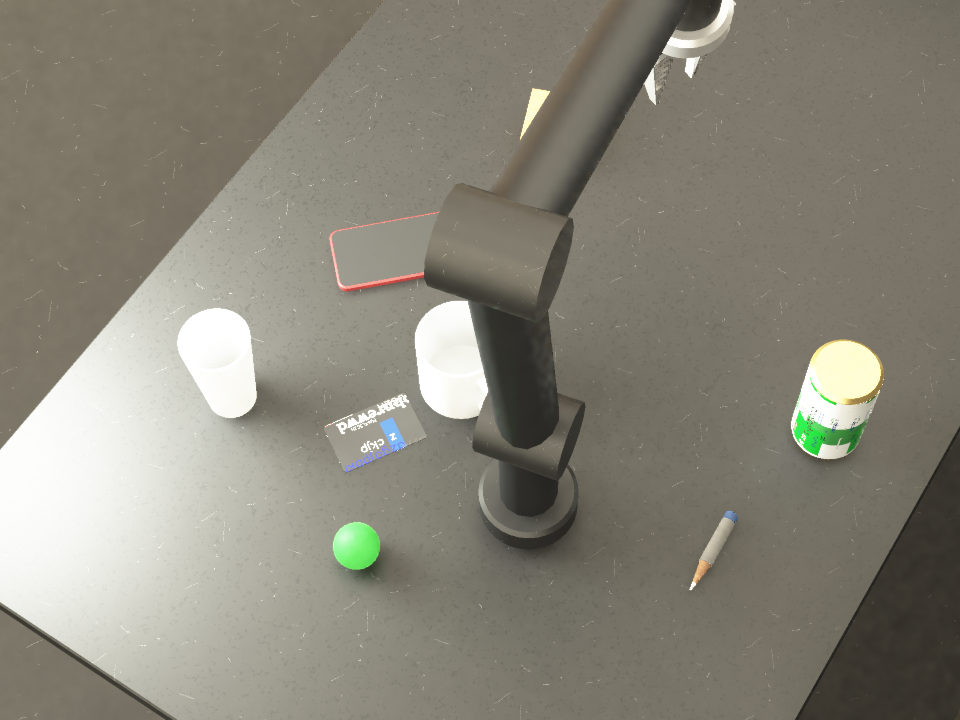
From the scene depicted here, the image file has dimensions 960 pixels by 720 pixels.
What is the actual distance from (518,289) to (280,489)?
598mm

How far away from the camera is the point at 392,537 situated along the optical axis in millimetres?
1542

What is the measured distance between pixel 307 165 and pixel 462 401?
0.34 metres

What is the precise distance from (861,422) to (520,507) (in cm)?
32.0

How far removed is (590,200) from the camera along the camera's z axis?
5.633 ft

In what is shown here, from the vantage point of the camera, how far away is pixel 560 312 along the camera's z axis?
5.425ft

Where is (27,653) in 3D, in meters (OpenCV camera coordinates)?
(-0.647, 0.420, 2.374)

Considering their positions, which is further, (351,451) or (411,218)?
(411,218)

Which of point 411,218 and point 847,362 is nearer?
point 847,362

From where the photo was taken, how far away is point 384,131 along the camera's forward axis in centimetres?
176.5

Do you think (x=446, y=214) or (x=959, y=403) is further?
(x=959, y=403)

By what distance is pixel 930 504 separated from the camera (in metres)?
2.46

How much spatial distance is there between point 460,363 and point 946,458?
3.722 ft

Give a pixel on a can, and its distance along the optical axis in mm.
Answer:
(837,398), 1466 mm

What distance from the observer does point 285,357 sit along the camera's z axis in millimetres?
1636

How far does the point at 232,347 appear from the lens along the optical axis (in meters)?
1.58

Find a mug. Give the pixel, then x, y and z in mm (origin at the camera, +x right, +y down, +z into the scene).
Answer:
[450,355], at (-29, -4, 1628)

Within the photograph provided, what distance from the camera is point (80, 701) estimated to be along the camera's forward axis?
2339 mm

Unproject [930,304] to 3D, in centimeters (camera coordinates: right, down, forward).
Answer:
(44.7, -5.5, 164.9)
